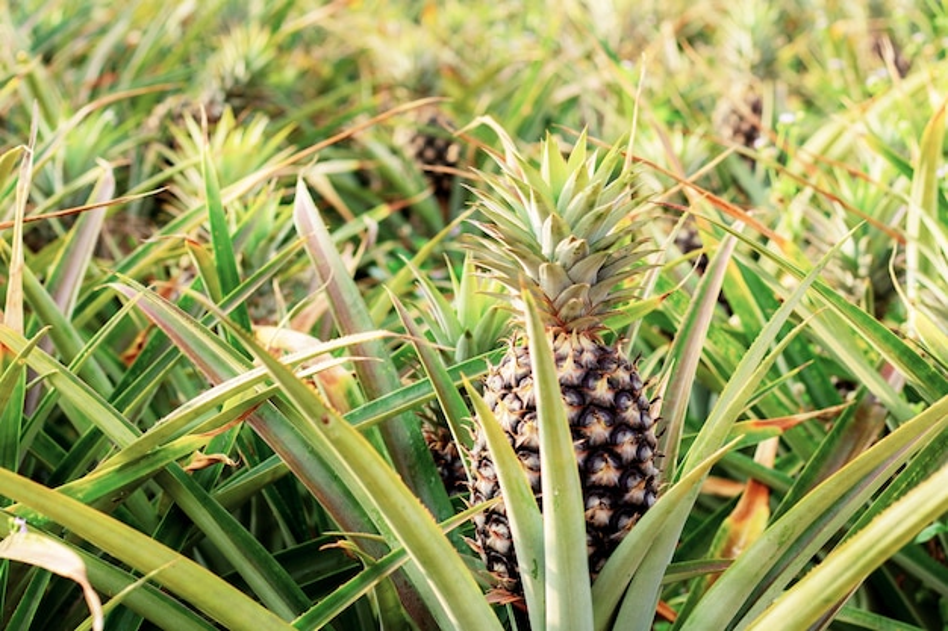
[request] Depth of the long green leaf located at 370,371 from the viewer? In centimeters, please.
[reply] 113.4
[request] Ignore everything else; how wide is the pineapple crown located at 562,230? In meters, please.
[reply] 0.120
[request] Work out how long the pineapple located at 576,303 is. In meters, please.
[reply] 0.299
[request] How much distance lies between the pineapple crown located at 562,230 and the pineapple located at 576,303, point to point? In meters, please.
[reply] 0.050
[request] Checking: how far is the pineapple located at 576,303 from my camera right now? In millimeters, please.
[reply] 993
